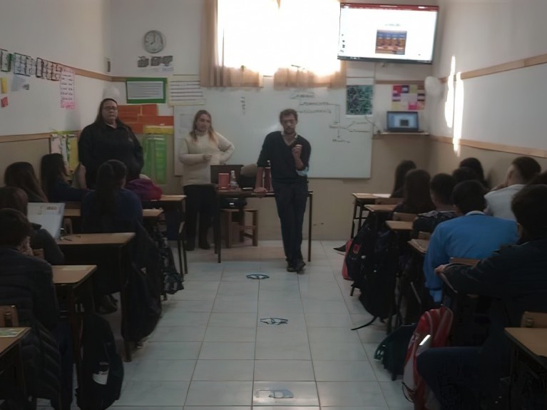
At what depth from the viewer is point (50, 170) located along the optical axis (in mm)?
4364

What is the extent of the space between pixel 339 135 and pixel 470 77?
1.82 m

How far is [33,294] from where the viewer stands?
7.39 ft

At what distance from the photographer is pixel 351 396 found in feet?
9.85

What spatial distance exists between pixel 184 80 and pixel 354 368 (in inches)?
174

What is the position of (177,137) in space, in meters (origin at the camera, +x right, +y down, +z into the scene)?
(-1.15, -0.81, 6.77)

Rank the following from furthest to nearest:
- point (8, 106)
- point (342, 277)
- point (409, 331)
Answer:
point (342, 277) > point (8, 106) > point (409, 331)

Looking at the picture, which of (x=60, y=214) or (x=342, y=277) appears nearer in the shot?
(x=60, y=214)

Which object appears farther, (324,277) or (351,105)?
(351,105)

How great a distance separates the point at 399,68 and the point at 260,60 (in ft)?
5.44

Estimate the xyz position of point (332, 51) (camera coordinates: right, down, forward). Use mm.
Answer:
(702, -1819, 6695)

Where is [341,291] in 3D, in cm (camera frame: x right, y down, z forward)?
(60, 76, 491)

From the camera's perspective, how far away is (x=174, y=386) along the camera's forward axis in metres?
3.10

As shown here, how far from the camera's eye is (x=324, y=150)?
270 inches

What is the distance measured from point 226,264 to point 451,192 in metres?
2.95

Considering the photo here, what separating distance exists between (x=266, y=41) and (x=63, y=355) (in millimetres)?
4933

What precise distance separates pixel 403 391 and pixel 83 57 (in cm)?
451

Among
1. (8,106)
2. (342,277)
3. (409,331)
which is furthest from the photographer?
(342,277)

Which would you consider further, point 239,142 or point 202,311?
point 239,142

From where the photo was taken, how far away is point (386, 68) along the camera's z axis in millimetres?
6730

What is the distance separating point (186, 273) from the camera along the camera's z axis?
5.42 metres

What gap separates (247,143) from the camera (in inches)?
268

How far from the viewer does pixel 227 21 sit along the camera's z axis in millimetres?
6606
